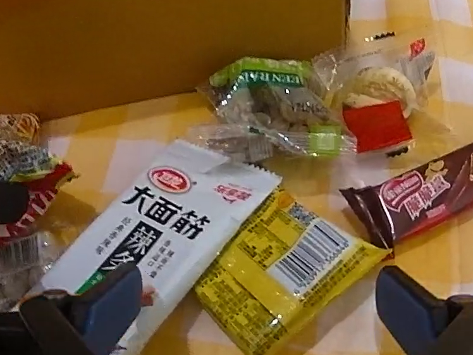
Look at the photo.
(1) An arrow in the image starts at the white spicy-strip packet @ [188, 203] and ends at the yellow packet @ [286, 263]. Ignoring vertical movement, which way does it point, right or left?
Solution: right
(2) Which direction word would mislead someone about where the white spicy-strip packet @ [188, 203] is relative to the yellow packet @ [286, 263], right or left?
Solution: right
